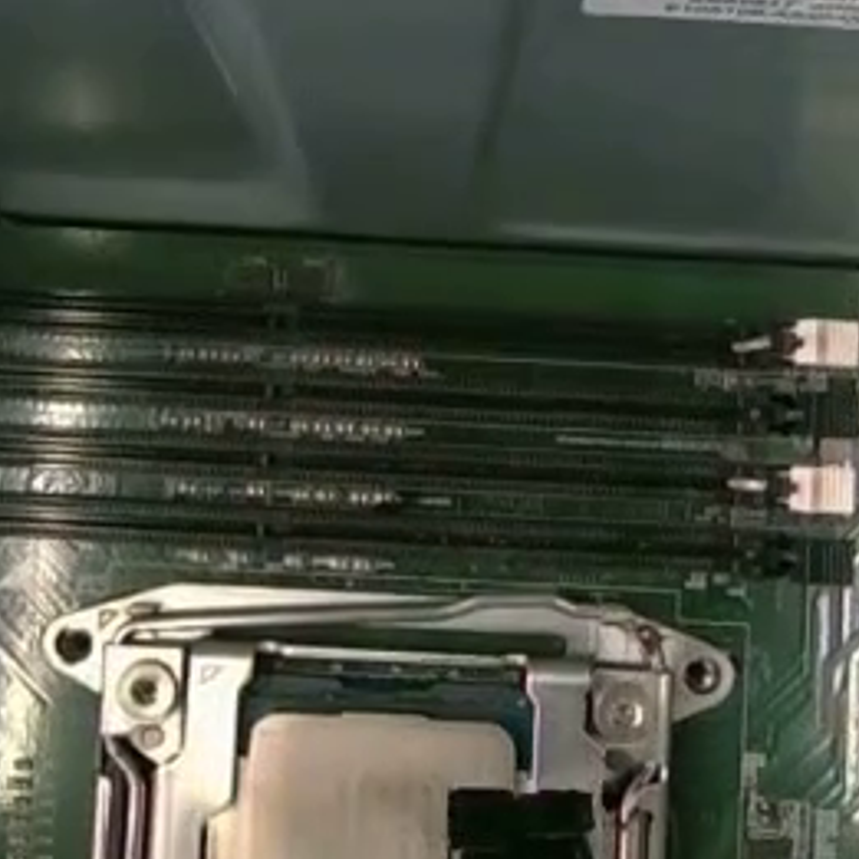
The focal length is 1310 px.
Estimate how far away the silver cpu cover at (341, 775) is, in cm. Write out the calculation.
True span ≈ 8.2 cm
Edge pixels: (99, 786), (665, 761)
Span in pixels = √((665 - 99)² + (786 - 761)²) = 567 px
Depth = focal length · true span / span in pixels = 1310 · 8.2 / 567 = 18.9 cm
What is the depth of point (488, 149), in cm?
14.4
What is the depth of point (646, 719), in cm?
19.0
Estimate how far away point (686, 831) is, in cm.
19.4
